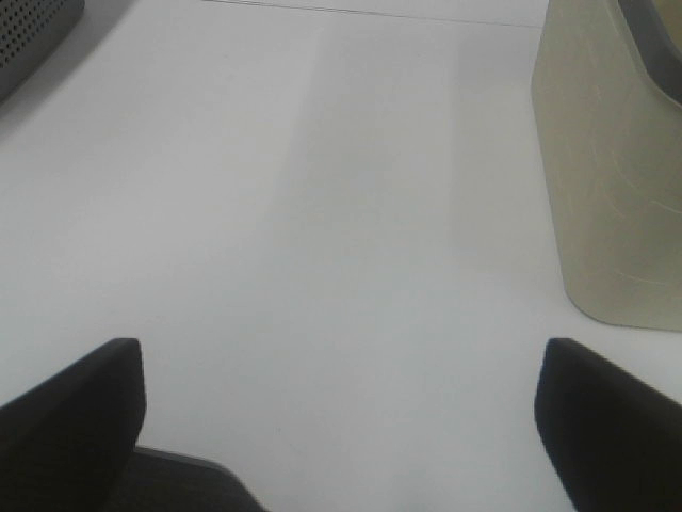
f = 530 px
Give the 3D distance separating the spot at pixel (112,229) and the table @ (320,160). Reply in plain English. Straight line: 7.8 inches.
The table @ (320,160): how much farther than the spot at pixel (573,213)? Reply in plain English. Just about 4.6 inches.
How far apart, point to point, are the spot at pixel (444,431) and the spot at pixel (486,284)? Reply in plain English. Estimated: 4.9 inches.
Tell me the distance between the camera and the spot at pixel (563,434). Reply in plain English. I'd say 4.3 inches.
please estimate depth for the spot at pixel (678,314)
Reply in plain English. The spot at pixel (678,314) sits about 14.6 inches away.
